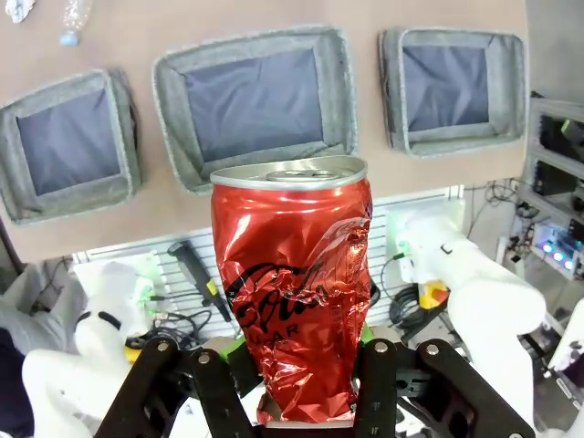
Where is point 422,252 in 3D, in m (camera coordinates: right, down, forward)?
(0.309, 0.065, 0.757)

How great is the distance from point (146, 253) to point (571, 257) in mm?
2396

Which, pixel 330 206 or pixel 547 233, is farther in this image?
pixel 547 233

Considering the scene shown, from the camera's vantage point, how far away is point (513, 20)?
49.9 centimetres

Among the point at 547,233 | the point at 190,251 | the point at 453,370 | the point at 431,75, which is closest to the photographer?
the point at 453,370

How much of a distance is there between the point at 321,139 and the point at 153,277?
538 mm

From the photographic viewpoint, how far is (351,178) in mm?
100

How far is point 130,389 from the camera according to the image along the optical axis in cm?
8.8

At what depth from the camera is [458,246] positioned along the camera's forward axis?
674 mm

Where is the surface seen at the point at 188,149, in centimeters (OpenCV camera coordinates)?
(-17.3, -12.4, 51.2)

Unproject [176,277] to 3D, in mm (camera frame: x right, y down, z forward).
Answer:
(-296, 132, 789)

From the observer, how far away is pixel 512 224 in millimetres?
1889

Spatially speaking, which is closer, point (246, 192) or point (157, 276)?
point (246, 192)

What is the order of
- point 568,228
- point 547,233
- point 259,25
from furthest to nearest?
point 547,233
point 568,228
point 259,25

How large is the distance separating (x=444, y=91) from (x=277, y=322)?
0.604 meters

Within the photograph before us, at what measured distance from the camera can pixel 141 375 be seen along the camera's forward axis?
9.2 cm

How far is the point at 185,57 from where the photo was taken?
44.9 centimetres

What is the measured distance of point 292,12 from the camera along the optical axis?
18.23 inches

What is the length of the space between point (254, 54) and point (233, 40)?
0.070 metres

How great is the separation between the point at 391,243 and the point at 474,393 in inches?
31.28

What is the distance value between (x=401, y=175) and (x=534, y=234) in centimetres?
199.4

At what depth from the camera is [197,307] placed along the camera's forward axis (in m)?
0.835
